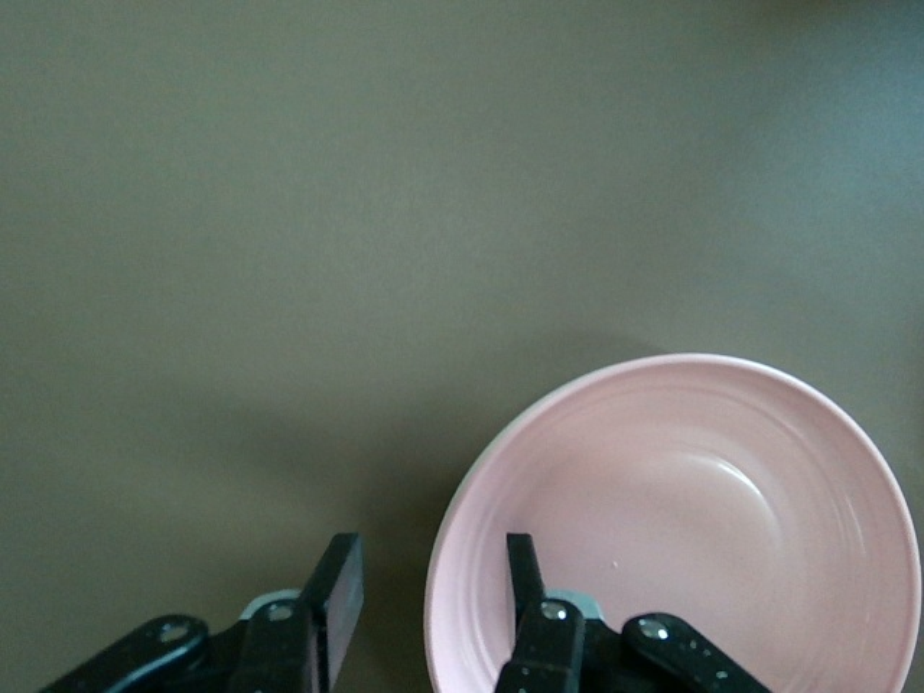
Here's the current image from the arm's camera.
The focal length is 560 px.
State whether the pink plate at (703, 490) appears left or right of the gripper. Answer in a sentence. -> The answer is right.
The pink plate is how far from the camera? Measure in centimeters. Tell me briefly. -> 23.5 centimeters or so.
